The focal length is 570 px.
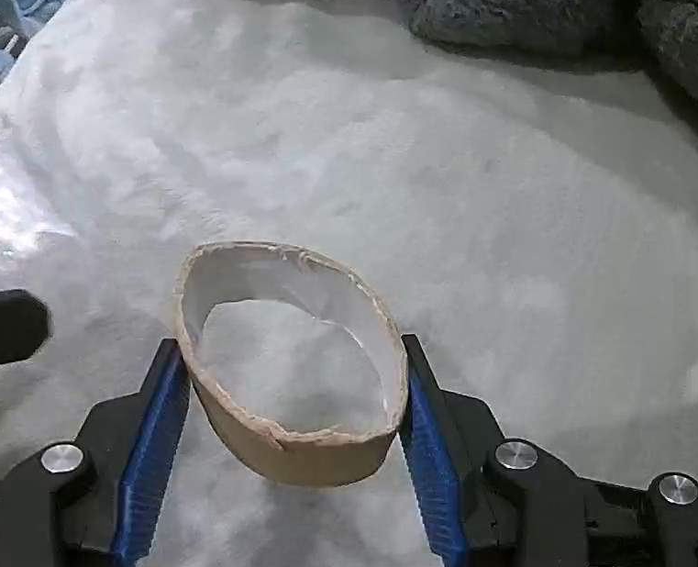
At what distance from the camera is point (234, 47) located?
262 mm

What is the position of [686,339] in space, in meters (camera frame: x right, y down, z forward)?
(0.113, 0.022, 0.164)

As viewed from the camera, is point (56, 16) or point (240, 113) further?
point (56, 16)

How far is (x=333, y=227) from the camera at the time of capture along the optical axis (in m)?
0.20

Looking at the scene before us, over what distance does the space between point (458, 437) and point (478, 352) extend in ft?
0.27

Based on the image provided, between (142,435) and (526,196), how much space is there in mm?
159

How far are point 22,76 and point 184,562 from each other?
0.968ft

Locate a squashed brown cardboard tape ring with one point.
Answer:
[290, 372]

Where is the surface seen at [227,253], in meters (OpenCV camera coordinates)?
(-0.026, -0.006, 0.120)

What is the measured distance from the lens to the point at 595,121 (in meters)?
0.22

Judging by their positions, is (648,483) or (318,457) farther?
(648,483)

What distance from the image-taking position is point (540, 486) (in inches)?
2.89

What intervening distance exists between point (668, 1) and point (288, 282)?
0.19 m

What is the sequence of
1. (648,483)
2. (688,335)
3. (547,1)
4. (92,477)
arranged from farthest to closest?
1. (547,1)
2. (688,335)
3. (648,483)
4. (92,477)

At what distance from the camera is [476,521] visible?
0.238ft

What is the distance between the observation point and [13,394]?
166mm

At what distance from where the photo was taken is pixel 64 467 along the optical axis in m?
0.07

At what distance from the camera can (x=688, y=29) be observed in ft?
0.56
